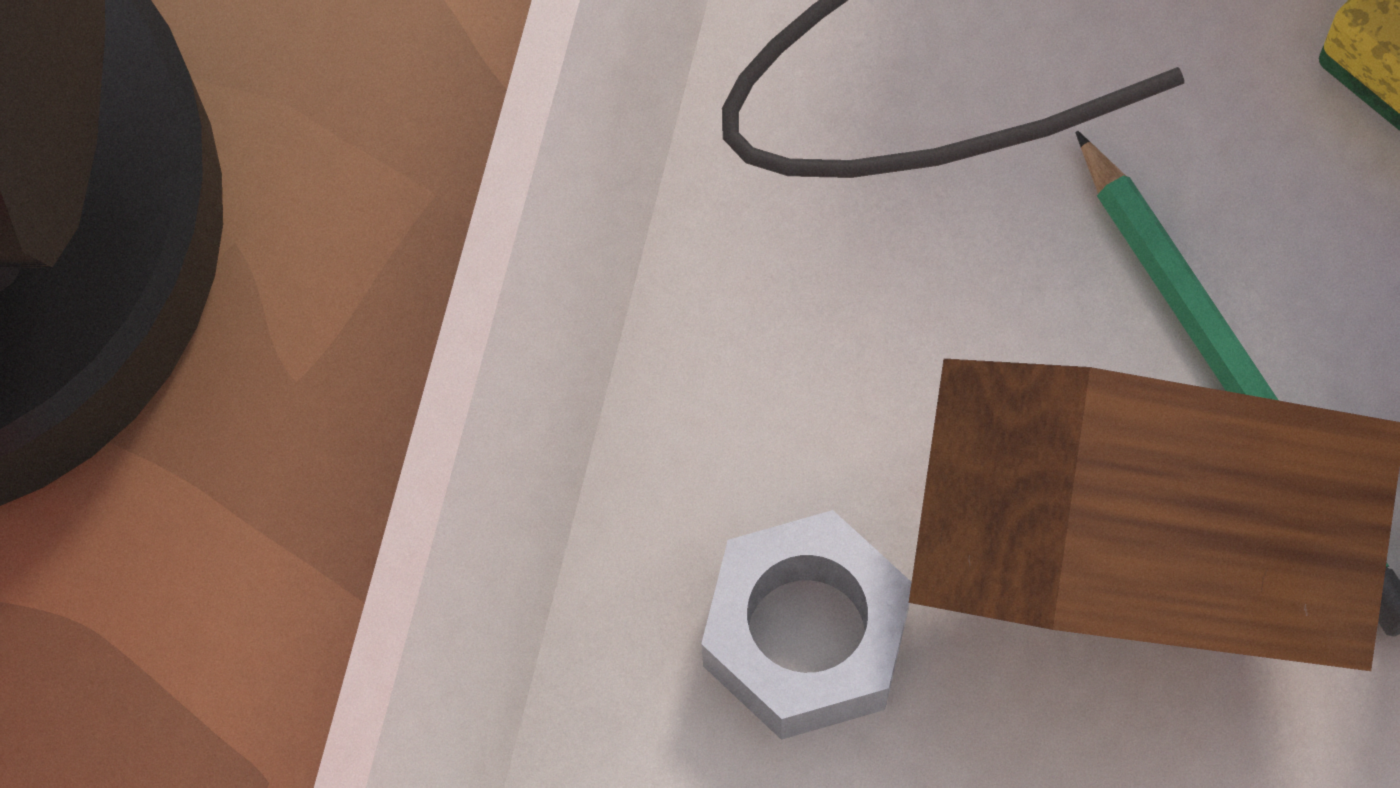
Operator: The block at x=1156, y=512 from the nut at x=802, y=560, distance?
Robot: Estimated: 8.8 centimetres.
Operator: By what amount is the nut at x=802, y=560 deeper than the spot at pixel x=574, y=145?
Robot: Roughly 9.6 centimetres.
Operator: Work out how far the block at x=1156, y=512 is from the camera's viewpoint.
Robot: That's 60.0 centimetres.
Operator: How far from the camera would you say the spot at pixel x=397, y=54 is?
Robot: That's 71.7 centimetres.
